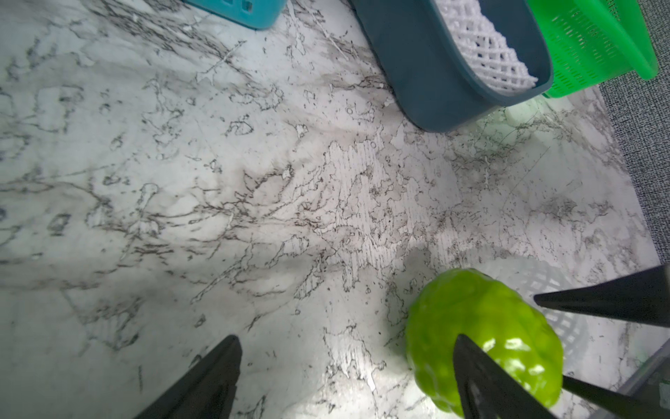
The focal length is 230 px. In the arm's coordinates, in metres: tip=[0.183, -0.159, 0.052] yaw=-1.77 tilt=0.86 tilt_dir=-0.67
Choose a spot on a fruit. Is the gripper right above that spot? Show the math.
Fruit: pixel (482, 326)
Spot straight below the gripper: (307, 328)
Error right in the image: about 0.061 m
Error up in the image: about 0.004 m
Image right, in the arm's axes = (cos(yaw), sin(yaw)) = (cos(-1.77), sin(-1.77)) = (-0.198, -0.980)
Image up, in the arm's axes = (-sin(yaw), cos(yaw)) = (0.980, -0.198)
Move = error right * image right + error up * image up = 0.061 * (-0.198, -0.980) + 0.004 * (0.980, -0.198) = (-0.008, -0.061) m
New position = tip + move = (0.183, -0.159) + (-0.008, -0.061) = (0.175, -0.220) m
Length of the move = sqrt((-0.008)^2 + (-0.061)^2) = 0.062 m
Lined up (within 0.02 m)? 0.062 >= 0.02, so no
